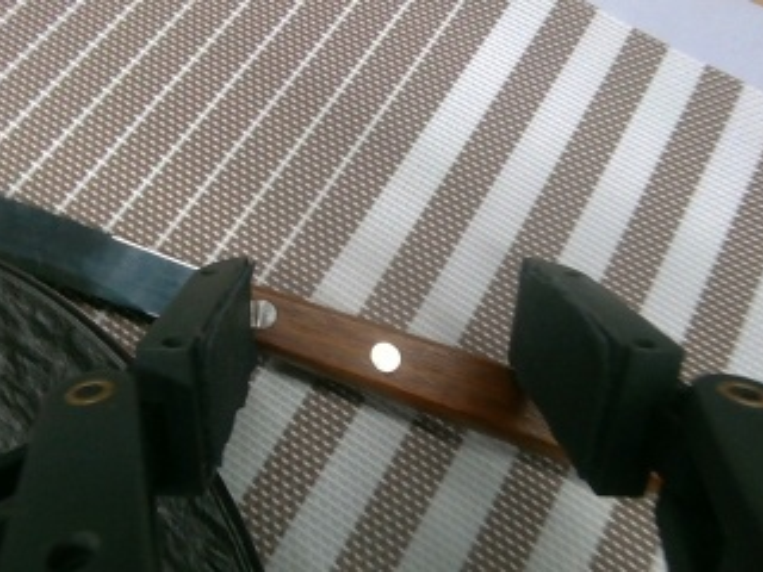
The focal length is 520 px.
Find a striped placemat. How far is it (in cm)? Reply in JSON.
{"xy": [387, 144], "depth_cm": 13.3}
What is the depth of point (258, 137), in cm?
13.2
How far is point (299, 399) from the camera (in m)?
0.11
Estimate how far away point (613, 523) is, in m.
0.11
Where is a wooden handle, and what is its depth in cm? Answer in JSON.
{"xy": [449, 382], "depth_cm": 10.8}
